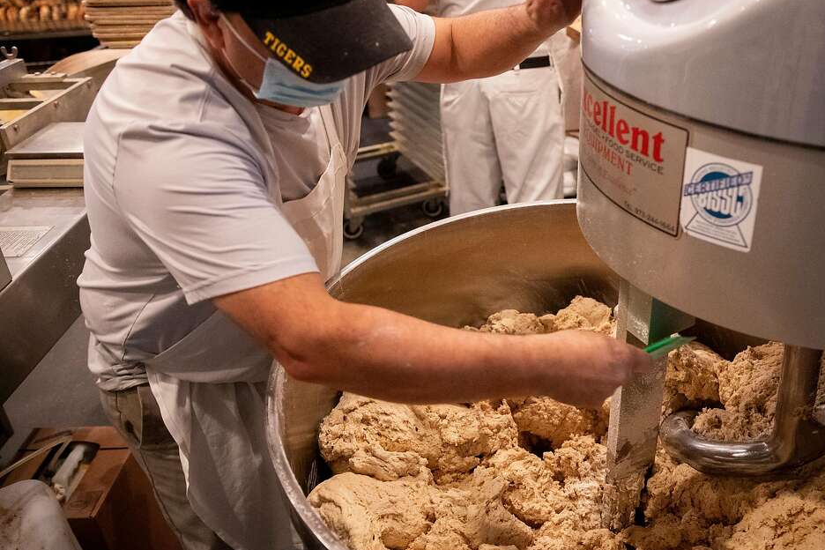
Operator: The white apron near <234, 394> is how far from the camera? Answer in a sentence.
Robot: Seen from the camera, the white apron near <234, 394> lies at a depth of 146 cm.
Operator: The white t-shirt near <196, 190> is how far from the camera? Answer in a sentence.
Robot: Seen from the camera, the white t-shirt near <196, 190> lies at a depth of 107 cm.
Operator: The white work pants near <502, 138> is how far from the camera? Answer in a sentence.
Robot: Seen from the camera, the white work pants near <502, 138> lies at a depth of 275 cm.
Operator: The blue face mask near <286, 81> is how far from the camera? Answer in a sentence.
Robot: Seen from the camera, the blue face mask near <286, 81> lies at a depth of 114 cm.
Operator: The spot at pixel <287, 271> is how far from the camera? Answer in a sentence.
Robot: Seen from the camera, the spot at pixel <287, 271> lies at a depth of 105 cm.
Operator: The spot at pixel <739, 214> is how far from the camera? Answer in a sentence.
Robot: Seen from the camera, the spot at pixel <739, 214> lies at a depth of 93 cm.
